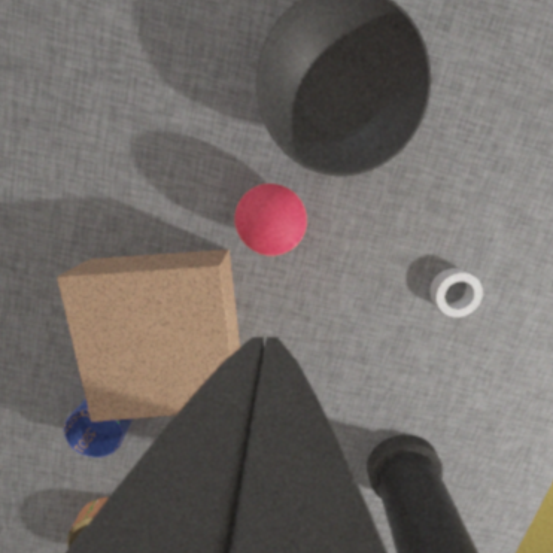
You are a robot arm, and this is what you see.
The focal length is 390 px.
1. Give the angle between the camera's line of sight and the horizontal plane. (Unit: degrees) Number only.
72
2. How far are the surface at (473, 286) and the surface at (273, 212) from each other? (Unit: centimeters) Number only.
22.6
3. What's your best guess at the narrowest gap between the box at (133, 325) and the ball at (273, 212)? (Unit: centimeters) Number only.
2.4
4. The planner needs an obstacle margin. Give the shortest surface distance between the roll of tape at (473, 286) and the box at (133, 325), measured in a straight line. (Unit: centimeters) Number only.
21.2
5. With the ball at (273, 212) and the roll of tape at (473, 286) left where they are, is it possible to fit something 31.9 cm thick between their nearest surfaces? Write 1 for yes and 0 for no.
0
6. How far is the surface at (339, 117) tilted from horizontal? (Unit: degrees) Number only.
0
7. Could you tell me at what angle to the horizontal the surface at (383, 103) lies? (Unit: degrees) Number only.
46
